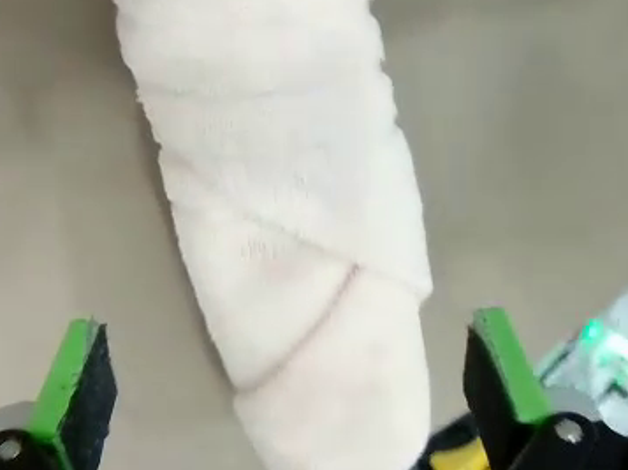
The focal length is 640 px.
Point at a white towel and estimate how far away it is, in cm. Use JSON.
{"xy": [250, 36], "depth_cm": 16.8}
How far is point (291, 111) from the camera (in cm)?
17.6
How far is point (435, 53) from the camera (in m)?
0.279
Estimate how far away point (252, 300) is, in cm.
19.9
